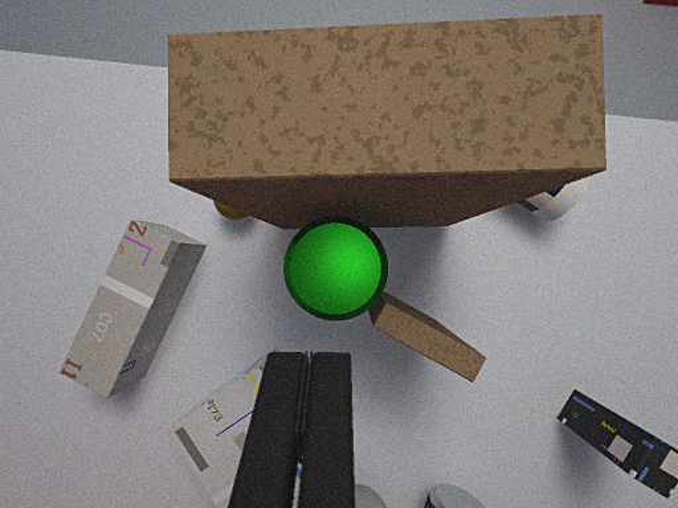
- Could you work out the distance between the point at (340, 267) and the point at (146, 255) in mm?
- 177 mm.
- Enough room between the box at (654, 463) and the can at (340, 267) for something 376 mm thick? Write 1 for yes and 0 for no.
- 0
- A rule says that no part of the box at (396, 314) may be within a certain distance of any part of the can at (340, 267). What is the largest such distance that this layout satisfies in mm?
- 6 mm.
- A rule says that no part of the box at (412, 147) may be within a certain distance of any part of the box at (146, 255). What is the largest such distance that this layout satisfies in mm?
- 71 mm.
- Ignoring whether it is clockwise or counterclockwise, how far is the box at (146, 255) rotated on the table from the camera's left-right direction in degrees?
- 65 degrees.
